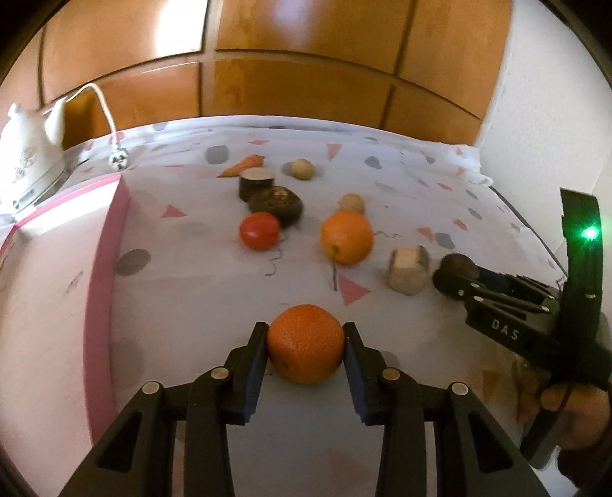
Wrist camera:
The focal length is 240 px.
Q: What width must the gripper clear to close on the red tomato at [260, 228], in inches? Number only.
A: 1.2
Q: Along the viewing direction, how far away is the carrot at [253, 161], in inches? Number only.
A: 9.9
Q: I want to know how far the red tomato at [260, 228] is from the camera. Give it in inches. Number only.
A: 6.4
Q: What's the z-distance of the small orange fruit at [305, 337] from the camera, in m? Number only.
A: 0.094
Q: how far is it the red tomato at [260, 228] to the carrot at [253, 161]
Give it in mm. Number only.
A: 133
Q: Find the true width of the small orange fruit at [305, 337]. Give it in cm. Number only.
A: 3.4
